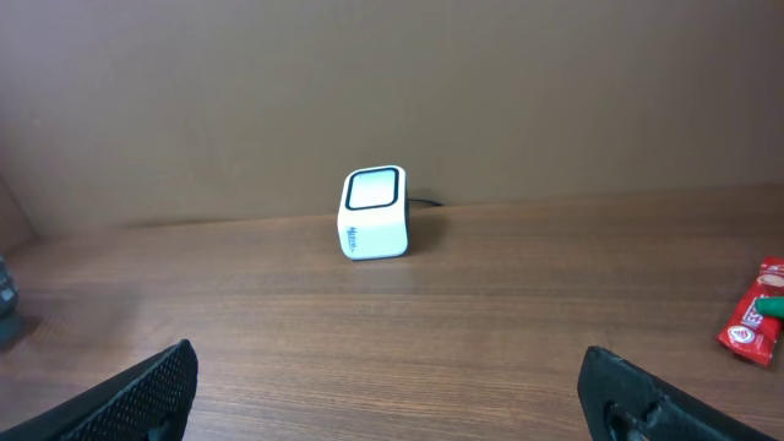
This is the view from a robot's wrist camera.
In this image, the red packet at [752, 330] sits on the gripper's right.
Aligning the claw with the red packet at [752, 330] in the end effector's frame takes 278mm to the right and 131mm down.
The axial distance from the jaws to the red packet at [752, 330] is 169mm.
